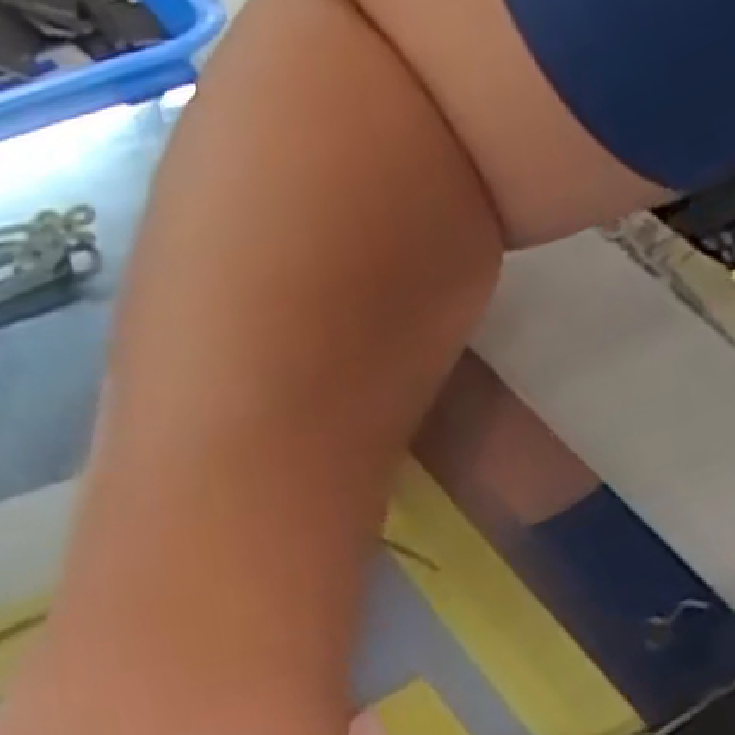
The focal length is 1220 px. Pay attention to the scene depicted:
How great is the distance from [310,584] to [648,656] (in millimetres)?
110

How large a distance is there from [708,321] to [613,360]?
4.0 cm

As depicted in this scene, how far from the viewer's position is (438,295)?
0.330 m

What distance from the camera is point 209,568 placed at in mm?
248

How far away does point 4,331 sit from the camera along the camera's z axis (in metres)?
0.407

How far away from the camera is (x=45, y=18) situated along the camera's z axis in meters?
0.561

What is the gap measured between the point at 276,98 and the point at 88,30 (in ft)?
0.852

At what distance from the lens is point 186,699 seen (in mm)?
225

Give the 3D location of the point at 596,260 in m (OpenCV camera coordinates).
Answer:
(0.085, -0.040, 0.459)

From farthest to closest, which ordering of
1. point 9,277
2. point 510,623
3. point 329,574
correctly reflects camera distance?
point 9,277, point 510,623, point 329,574

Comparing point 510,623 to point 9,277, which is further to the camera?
point 9,277

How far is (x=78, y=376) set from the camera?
0.388 meters

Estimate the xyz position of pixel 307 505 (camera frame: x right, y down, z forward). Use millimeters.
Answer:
(-13, 30, 266)

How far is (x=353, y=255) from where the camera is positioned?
0.324 meters

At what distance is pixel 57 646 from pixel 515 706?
0.124m

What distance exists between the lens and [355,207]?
333 millimetres

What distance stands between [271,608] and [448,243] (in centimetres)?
13.0

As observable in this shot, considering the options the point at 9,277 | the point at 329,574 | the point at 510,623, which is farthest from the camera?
the point at 9,277

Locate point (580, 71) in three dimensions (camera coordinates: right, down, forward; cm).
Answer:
(5.6, -7.8, 32.4)

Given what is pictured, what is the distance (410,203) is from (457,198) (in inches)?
0.59

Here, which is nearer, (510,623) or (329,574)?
(329,574)

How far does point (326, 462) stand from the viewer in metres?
0.275
